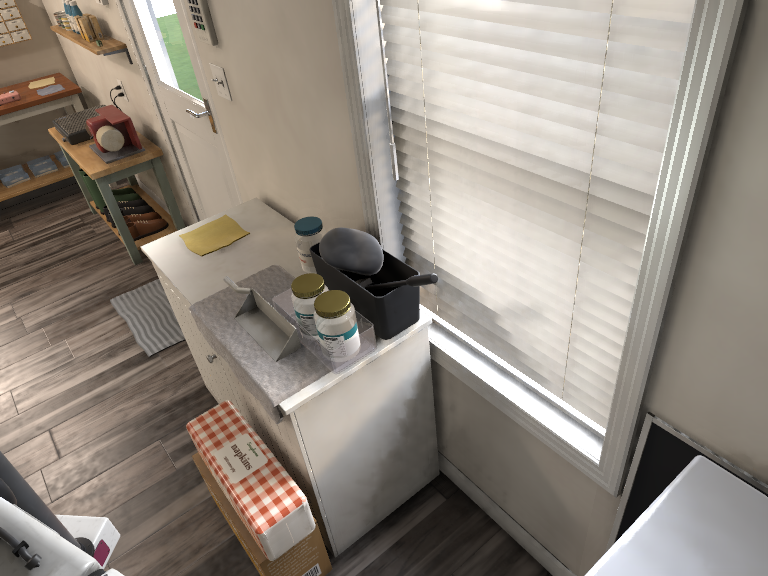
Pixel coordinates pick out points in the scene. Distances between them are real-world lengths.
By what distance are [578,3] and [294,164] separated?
45.80 inches

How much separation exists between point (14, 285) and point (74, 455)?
62.33 inches

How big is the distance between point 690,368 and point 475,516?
3.760 ft

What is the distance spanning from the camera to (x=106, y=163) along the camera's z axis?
306.6 centimetres

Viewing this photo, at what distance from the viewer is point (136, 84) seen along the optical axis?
303.4cm

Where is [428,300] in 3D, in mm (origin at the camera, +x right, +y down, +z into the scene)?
(136, 38, 1727)

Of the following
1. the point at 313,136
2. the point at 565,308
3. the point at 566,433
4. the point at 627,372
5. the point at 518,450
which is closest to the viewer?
the point at 627,372

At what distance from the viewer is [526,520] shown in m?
1.74

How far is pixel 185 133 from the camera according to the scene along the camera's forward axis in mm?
2807

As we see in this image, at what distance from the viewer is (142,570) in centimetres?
188.9

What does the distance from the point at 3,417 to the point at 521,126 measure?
2571 millimetres

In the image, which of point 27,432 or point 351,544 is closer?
point 351,544

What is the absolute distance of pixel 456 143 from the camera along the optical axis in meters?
1.30

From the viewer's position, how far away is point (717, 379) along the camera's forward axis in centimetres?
95.2

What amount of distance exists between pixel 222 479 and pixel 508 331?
90.2 centimetres

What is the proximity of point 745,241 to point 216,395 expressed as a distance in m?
2.06

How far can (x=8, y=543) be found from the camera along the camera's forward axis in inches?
19.77

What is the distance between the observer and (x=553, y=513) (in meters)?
1.59

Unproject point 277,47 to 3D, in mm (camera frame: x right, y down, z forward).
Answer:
(-307, -693, 1631)

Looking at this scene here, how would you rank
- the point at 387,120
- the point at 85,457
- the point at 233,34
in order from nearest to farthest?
the point at 387,120
the point at 233,34
the point at 85,457

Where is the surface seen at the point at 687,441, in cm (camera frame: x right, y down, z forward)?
(56.7, 28.7, 105.8)

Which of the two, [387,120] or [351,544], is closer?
[387,120]

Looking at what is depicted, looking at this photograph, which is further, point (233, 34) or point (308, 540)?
point (233, 34)
